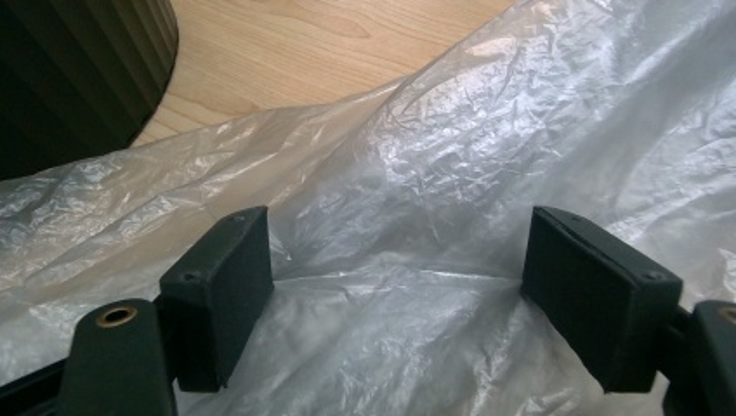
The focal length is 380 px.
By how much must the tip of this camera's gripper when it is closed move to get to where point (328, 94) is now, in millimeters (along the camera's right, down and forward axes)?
(-23, -48, 27)

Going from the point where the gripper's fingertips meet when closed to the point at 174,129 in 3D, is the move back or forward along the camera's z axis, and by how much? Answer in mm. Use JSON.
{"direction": "forward", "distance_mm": 20}

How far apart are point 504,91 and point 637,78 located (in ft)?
0.127

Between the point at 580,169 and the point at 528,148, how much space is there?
14 millimetres

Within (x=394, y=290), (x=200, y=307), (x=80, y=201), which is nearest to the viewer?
(x=200, y=307)

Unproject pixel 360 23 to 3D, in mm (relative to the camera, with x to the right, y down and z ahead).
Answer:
(-3, -79, 161)

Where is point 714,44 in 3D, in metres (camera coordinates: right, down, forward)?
(0.099, -0.047, 0.107)

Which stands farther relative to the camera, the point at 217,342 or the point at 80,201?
the point at 80,201

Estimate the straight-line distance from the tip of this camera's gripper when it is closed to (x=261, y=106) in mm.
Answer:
68

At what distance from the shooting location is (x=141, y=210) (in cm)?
11.3

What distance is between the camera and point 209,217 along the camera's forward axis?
101 mm

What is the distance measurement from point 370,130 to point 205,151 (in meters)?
0.064

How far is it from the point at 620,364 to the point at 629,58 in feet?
0.281

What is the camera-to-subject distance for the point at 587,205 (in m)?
0.094

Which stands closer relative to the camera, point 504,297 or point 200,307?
point 200,307

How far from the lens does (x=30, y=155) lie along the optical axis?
0.108 m

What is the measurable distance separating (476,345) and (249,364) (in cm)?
5.0

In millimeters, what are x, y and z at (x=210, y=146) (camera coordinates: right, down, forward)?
(-53, -21, 127)

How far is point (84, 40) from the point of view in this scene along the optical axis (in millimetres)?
105

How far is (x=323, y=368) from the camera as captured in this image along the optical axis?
0.262 ft

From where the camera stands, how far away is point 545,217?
8.2 cm

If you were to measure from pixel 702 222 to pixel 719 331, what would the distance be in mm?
47

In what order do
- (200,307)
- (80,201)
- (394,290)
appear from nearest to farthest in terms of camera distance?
(200,307) < (394,290) < (80,201)

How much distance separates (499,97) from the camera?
0.102m

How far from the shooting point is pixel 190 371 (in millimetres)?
66

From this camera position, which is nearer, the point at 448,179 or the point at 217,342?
the point at 217,342

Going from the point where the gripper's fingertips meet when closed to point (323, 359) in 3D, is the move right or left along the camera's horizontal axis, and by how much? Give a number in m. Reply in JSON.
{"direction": "left", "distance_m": 0.018}
